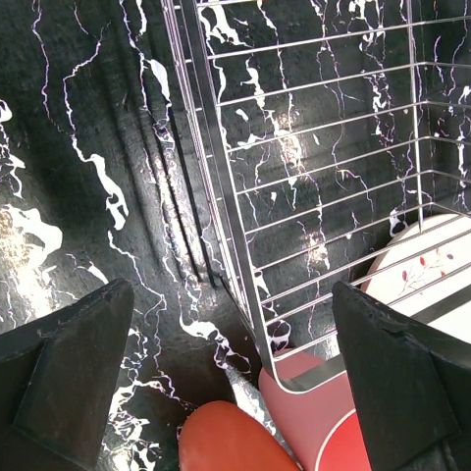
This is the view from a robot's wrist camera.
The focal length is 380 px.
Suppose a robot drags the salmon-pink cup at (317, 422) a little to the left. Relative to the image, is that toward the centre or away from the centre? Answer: toward the centre
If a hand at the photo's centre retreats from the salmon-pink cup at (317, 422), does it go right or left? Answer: left
